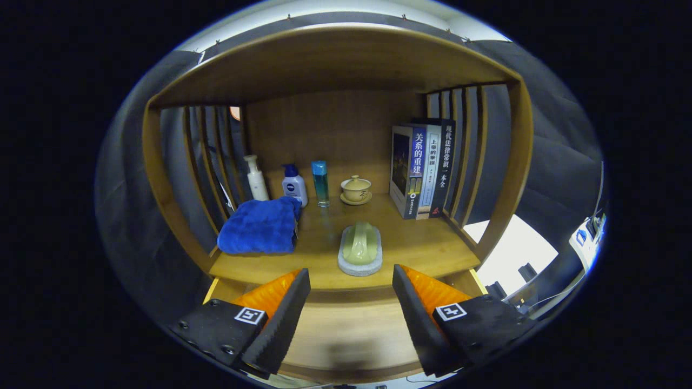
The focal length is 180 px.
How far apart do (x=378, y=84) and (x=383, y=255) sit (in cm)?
45.1

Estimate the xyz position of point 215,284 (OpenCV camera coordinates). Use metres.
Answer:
(-0.274, 0.194, 0.239)

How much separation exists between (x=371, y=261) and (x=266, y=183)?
0.443 metres

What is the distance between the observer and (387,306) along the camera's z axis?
1.046 feet

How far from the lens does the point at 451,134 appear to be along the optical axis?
0.312 metres

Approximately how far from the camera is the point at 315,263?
0.304m

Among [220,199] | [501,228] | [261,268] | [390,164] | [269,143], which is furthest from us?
[390,164]

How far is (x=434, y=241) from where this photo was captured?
1.123 feet

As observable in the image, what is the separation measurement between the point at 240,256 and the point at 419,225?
0.415m

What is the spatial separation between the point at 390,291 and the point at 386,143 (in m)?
0.460

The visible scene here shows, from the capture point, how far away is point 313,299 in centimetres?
34.2

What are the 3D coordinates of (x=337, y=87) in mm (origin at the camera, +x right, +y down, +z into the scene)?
(-36, -341, 369)

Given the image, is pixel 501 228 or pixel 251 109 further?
pixel 251 109

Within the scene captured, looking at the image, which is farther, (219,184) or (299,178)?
(299,178)

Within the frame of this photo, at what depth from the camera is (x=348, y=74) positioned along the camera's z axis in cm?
26.5

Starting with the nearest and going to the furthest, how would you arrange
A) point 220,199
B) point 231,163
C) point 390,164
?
point 220,199 < point 231,163 < point 390,164

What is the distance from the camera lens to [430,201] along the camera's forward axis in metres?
0.401

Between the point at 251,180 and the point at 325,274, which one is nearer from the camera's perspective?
the point at 325,274

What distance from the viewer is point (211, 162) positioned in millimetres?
290

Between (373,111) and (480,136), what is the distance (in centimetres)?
31.1

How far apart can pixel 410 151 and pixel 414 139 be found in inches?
1.33

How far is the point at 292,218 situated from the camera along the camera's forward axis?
1.142 feet

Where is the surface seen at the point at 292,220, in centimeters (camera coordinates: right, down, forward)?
(-11.8, 4.3, 34.5)
